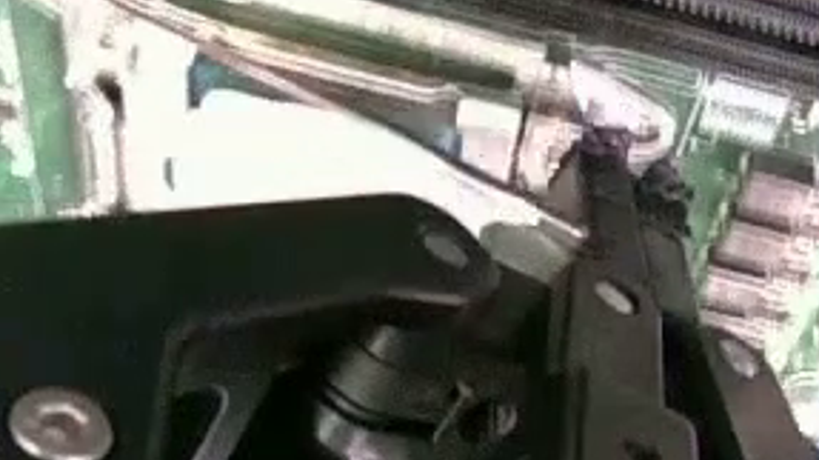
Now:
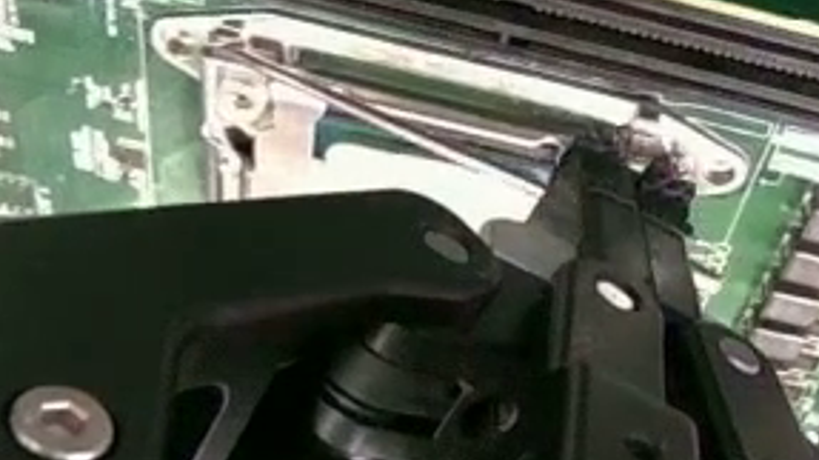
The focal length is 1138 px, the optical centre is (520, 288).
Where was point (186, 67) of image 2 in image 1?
[45, 5]
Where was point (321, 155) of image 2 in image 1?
[195, 107]
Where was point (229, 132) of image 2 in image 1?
[97, 82]
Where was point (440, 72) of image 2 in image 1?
[321, 11]
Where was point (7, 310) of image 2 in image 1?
on the gripper
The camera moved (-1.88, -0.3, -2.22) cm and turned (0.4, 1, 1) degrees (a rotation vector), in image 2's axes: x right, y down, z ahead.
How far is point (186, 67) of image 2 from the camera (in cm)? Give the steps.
Match in image 1: (45, 5)
Lens distortion: small
Corrected for the turn = (45, 5) rotated by (-0.4, -1, -1) degrees = (17, 20)
Disparity in x = 17 − 186 = -169 px
Pixels from centre = 17 − 520 = -503 px
Depth = (focal length × move right − pixels from centre × move ahead) ÷ disparity = (1138 × (-1.88) − (-503) × (-2.22)) ÷ (-169) = (-2139.44 − 1116.66) ÷ (-169) = -3256.1 ÷ (-169) = 19.3 cm
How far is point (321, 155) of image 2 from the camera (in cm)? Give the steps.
Match in image 1: (195, 107)
Lens distortion: small
Corrected for the turn = (195, 107) rotated by (-0.4, -1, -1) degrees = (171, 120)
Disparity in x = 171 − 321 = -150 px
Pixels from centre = 171 − 520 = -349 px
Depth = (focal length × move right − pixels from centre × move ahead) ÷ disparity = (1138 × (-1.88) − (-349) × (-2.22)) ÷ (-150) = (-2139.44 − 774.78) ÷ (-150) = -2914.22 ÷ (-150) = 19.4 cm
